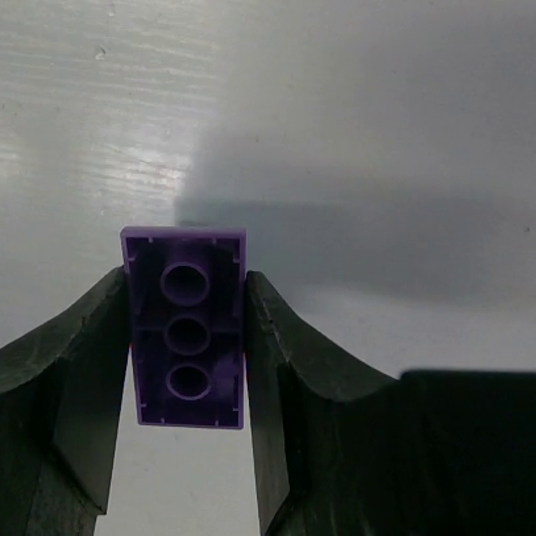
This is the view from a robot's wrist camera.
**Question:** How far do the arm's fingertips sit from the oblong purple brick at (186, 352)? No need to be exact. Reply in plain English.
**Answer:** Distance from the fingertips to the oblong purple brick at (186, 352): 2 cm.

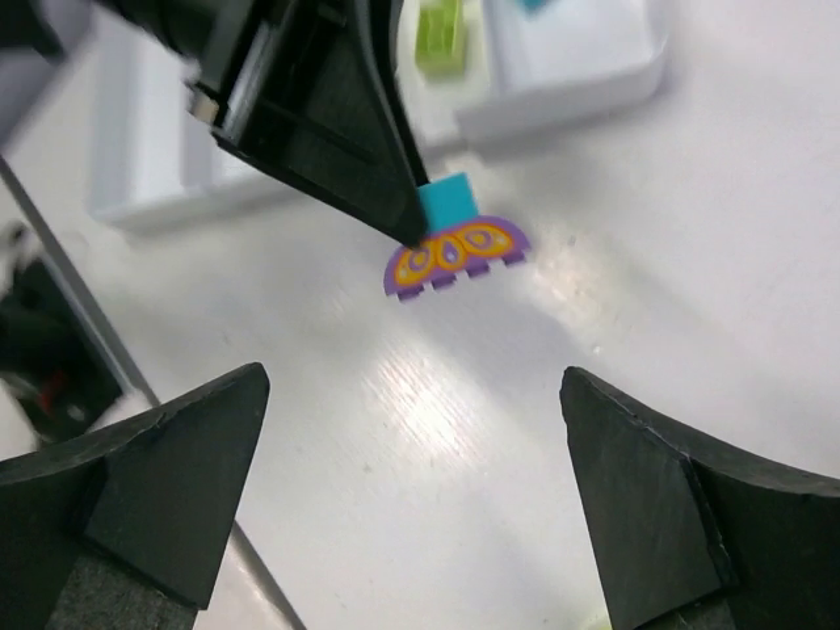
**Question:** How far do the arm's fingertips sit from the teal brick at (452, 204)? No need to be exact. Reply in plain English.
**Answer:** Distance from the fingertips to the teal brick at (452, 204): 8 cm.

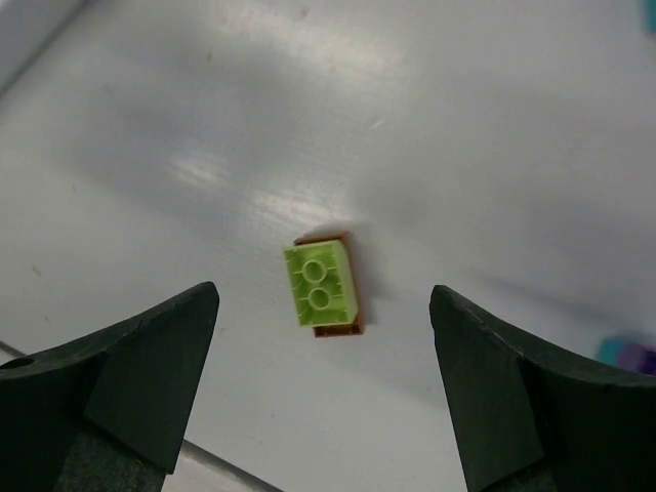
**Question:** How far do the arm's fingertips sit from the orange-brown plate at (339, 330)? No need to be exact. Reply in plain English.
**Answer:** Distance from the fingertips to the orange-brown plate at (339, 330): 11 cm.

